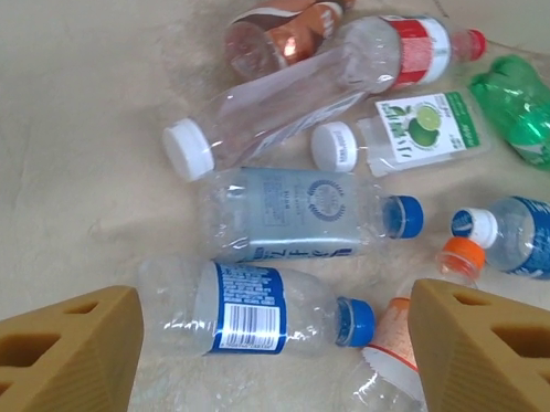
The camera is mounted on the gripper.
**How far forward along the tool axis does the crumpled blue-capped bottle located at x=300, y=213 sit relative to the gripper's fingertips? Answer in inches. Answer in a sentence.**
I'd say 6.3 inches.

**Along the approach direction, how far is the lime-labelled bottle located at x=411, y=127 past the fingertips? Answer in inches. Tell me briefly.**
Still 9.8 inches.

**How far forward, along the gripper's axis, is the blue-labelled bottle located at x=251, y=299 from the tips of the jaws? Answer in inches. Answer in a sentence.**
That'd be 4.4 inches.

**Gripper pointing at the brown-tinted bottle located at x=289, y=31 with under 1 inch of offset from its axis?**
yes

**Where is the orange-labelled bottle located at x=392, y=346 left-right relative to the gripper fingers, and how far? Answer in inches. Answer in a sentence.**
That's 3.1 inches to the right.

**Along the approach axis only, how far from the fingertips to the brown-tinted bottle located at x=289, y=31? Answer in inches. Tell me briefly.**
9.7 inches more.

**Between the loose green bottle located at x=532, y=116 and the red-labelled bottle located at x=416, y=48, which sits closer to the tool tip? Answer in a sentence.**
It would be the red-labelled bottle.

